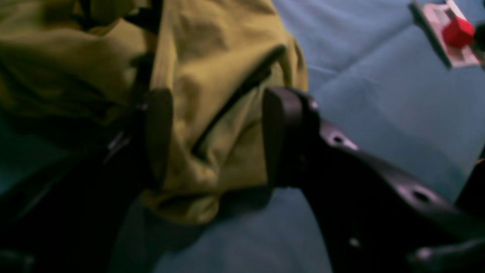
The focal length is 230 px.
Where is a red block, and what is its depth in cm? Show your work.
Location: (455, 33)
Endpoints: (450, 45), (468, 21)
Apparent size = √((468 - 450)² + (45 - 21)²) = 30 px
Physical size ≈ 3.9 cm
Distance = focal length × physical size / apparent size = 230 × 3.9 / 30 = 29.9 cm
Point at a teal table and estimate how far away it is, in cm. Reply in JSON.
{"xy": [375, 96], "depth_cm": 24.5}
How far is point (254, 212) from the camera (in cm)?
17.6
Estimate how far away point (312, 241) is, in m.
0.172
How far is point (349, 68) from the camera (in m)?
0.256
